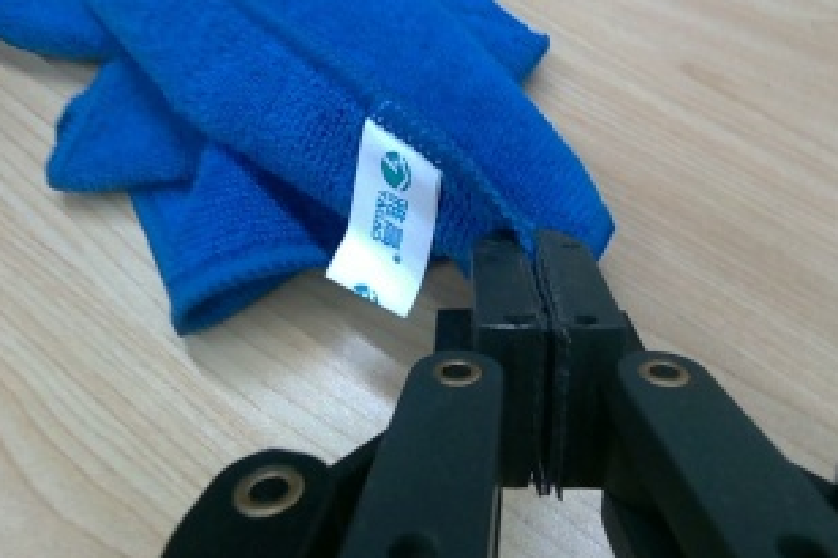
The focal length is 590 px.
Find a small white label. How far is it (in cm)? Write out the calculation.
Location: (387, 213)
Endpoints: (370, 298), (407, 144)
Apparent span = √((407 - 370)² + (298 - 144)²) = 158 px
Actual span ≈ 3.0 cm
Distance from the camera = focal length × actual span / apparent span = 590 × 3.0 / 158 = 11.2 cm
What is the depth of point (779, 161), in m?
0.19
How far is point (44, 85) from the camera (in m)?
0.20
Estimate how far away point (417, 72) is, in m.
0.15
